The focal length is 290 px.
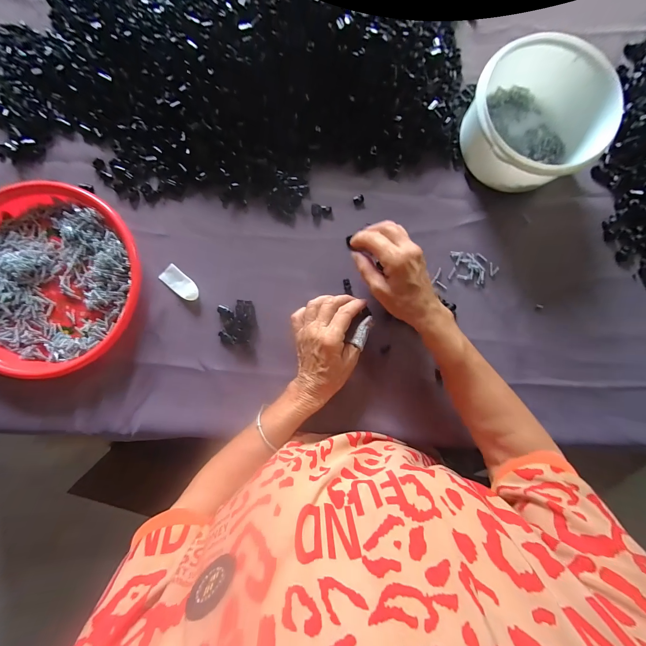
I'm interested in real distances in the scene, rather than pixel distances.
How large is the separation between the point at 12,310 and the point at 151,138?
28.7 centimetres

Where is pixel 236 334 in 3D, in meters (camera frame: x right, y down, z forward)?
(-0.114, 0.015, 0.379)

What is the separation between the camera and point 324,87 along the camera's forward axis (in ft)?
1.17

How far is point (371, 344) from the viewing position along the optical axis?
0.39 metres

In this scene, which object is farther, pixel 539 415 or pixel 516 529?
pixel 539 415

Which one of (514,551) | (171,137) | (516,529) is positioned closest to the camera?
(514,551)

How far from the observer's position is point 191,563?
220 millimetres

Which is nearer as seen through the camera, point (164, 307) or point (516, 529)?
point (516, 529)

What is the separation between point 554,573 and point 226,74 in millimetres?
540

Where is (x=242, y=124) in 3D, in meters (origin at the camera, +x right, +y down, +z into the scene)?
(-0.102, -0.250, 0.362)

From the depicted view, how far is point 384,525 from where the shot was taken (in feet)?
0.67

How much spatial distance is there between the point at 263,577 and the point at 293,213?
37.6cm

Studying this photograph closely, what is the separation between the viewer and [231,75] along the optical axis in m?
0.34

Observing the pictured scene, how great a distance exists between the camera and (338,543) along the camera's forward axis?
0.20 meters

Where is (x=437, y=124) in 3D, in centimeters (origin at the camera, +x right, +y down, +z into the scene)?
(15.1, -26.2, 37.8)

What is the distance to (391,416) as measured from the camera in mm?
391

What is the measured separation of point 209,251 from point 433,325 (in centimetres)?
30.1

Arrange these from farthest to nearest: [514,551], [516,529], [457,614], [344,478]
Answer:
[344,478], [516,529], [514,551], [457,614]

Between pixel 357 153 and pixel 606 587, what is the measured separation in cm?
45.9

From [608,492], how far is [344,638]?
1355 millimetres

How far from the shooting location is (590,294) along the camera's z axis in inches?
15.45

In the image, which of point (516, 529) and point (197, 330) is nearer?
point (516, 529)

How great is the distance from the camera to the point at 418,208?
39.4 centimetres
